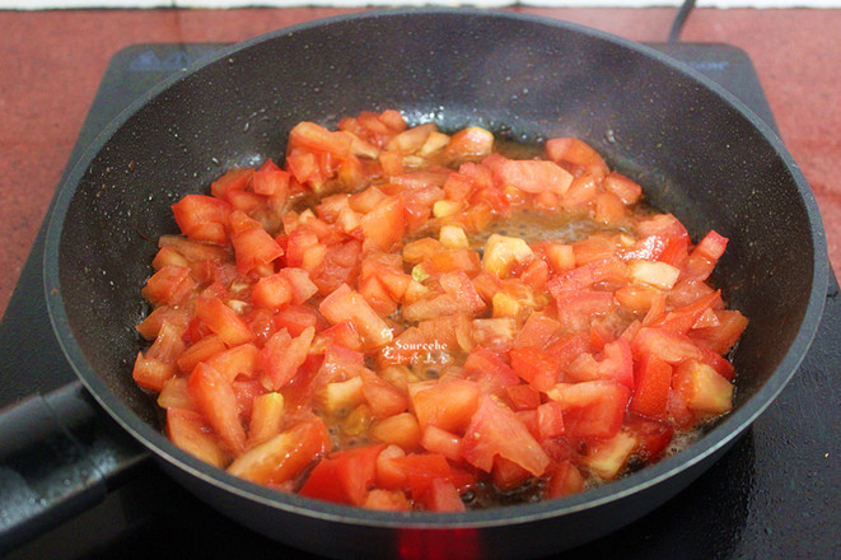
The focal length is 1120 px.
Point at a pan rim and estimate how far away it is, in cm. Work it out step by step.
Pixel: (419, 517)
Opposite edges: (50, 307), (813, 332)
Size in the image = √((813 - 50)² + (332 - 307)²) = 763 px
Actual size ≈ 27.0 cm
Depth = focal length · actual size / size in the image = 1120 · 27.0 / 763 = 39.6 cm
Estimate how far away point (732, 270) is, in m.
0.559
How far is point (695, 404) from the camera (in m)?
0.486
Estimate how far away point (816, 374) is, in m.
0.517
